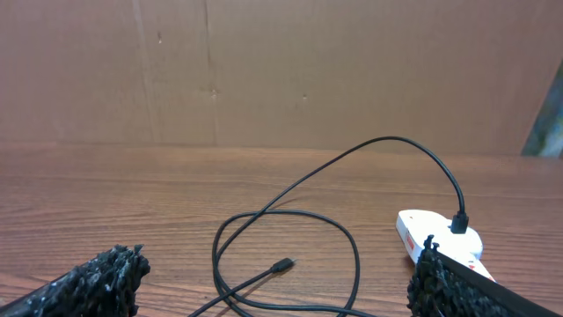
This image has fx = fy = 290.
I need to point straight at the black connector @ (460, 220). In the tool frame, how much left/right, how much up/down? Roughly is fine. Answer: right by 7 in, then down by 4 in
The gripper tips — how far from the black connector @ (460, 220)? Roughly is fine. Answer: about 11 in
